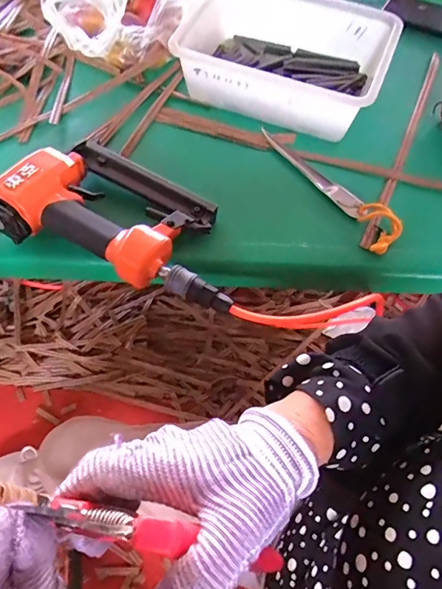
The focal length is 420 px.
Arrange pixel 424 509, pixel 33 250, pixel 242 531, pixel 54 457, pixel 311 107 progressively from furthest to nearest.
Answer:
pixel 311 107 → pixel 33 250 → pixel 54 457 → pixel 424 509 → pixel 242 531

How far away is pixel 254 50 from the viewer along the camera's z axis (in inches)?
26.40

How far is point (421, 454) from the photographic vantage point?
0.823ft

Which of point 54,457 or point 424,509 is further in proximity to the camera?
point 54,457

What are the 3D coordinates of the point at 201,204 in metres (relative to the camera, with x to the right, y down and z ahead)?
(-0.023, -0.101, 0.487)

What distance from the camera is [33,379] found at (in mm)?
863

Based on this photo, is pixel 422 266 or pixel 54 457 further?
pixel 422 266

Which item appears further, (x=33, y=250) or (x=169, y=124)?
(x=169, y=124)

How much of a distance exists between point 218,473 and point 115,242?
298 millimetres

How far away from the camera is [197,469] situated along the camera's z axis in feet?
0.643

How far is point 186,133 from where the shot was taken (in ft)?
1.890

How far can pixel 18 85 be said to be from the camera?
595 millimetres

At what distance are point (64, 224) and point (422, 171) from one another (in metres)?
0.490

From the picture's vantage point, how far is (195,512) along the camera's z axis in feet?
0.622

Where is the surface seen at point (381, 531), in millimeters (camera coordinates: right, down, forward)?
(87, 129, 225)

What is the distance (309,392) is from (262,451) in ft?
0.177

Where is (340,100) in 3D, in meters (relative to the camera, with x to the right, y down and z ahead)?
(0.139, -0.226, 0.511)

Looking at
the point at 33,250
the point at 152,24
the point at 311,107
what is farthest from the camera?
the point at 152,24

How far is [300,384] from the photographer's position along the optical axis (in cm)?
27.3

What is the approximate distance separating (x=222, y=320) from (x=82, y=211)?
21.14 inches

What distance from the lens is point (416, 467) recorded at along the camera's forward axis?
0.806 feet

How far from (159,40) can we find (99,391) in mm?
632

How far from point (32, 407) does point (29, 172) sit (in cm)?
56.1
